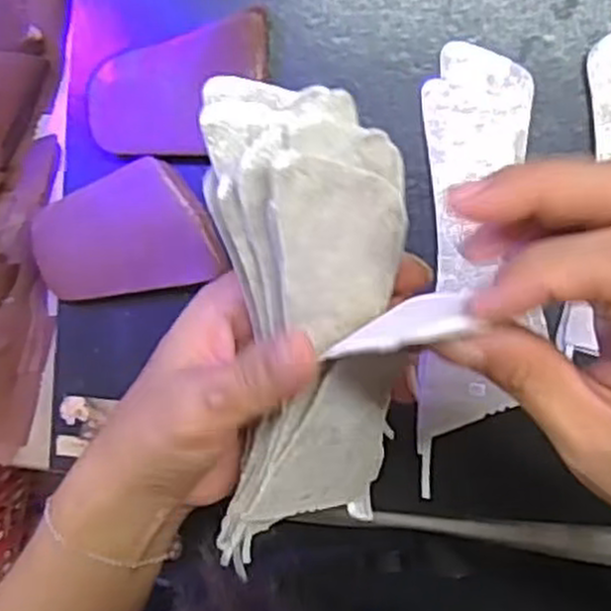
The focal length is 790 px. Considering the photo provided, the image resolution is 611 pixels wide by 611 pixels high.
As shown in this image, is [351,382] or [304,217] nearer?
[304,217]

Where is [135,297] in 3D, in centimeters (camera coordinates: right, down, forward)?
(-8.1, -0.4, 37.7)

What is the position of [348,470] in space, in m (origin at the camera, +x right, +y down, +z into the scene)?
(0.016, 0.063, 0.304)

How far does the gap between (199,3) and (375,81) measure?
87 millimetres

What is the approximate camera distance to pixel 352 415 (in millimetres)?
282

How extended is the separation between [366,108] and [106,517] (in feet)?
0.69

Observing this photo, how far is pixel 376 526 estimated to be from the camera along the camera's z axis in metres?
0.41

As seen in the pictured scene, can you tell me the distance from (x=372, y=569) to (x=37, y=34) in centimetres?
30.6

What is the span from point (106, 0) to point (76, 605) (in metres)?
0.26

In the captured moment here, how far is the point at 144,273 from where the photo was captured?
0.37m

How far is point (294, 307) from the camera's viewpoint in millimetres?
243

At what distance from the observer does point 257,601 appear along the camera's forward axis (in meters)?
0.25

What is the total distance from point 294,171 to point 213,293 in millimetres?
70

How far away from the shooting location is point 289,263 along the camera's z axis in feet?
0.77

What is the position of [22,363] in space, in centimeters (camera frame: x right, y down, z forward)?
(-14.4, 3.0, 40.3)

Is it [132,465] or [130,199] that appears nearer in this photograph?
[132,465]

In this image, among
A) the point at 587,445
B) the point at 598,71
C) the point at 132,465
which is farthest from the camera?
the point at 598,71

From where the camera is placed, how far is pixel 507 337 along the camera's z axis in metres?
0.22

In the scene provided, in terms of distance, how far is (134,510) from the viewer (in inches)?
11.40

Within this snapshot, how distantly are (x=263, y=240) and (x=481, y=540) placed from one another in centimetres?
24.3

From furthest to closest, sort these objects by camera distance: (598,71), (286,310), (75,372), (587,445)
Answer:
(75,372) > (598,71) > (286,310) > (587,445)

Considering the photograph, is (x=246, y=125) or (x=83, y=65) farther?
(x=83, y=65)

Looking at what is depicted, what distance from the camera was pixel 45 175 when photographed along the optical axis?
1.297ft
